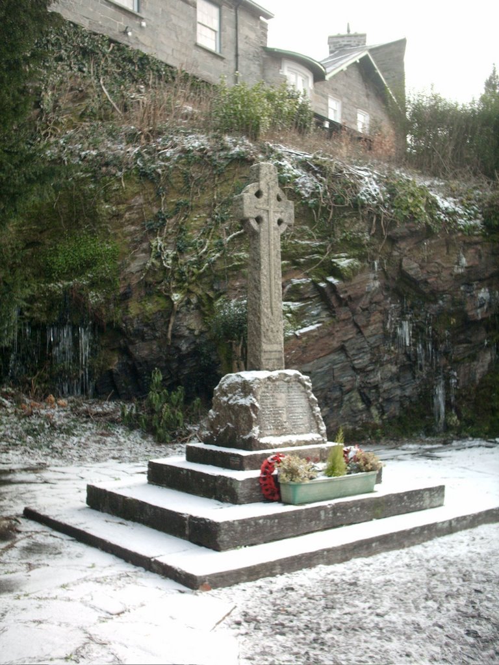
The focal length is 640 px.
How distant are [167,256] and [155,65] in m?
7.69

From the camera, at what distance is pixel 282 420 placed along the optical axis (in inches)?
231

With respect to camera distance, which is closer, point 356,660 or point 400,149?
point 356,660

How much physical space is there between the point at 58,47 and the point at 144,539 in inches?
495

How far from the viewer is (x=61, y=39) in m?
14.2

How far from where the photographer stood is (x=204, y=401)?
10438 millimetres

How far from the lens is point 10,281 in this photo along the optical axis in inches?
286

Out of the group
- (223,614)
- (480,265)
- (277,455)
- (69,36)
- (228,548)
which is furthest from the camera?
(69,36)

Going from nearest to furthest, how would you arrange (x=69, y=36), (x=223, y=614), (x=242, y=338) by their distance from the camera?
(x=223, y=614), (x=242, y=338), (x=69, y=36)

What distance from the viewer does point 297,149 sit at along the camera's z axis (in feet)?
38.9

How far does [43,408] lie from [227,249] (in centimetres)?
384

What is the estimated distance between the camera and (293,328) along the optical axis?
9.97m

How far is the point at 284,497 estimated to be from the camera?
5.10 m

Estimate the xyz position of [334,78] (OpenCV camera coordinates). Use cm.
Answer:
(298, -887, 2247)

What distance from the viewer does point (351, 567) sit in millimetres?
4488

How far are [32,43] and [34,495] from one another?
4.83m

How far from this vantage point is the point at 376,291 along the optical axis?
10.9 metres

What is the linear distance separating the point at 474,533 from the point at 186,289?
6.22 metres

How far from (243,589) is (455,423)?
835 centimetres

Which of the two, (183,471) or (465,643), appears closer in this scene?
(465,643)

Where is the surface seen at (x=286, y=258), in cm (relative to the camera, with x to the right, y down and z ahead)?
(61, -120, 1045)

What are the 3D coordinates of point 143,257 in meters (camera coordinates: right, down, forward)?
(-1.75, -1.24, 10.63)

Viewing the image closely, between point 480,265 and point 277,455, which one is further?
point 480,265
